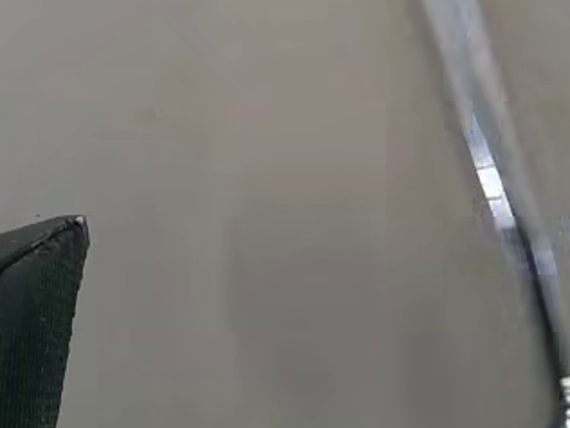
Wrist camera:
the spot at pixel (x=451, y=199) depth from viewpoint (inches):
5
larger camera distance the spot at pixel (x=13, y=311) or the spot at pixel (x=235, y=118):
spot at pixel (x=235, y=118)
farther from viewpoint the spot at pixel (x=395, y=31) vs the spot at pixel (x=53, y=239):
spot at pixel (x=395, y=31)
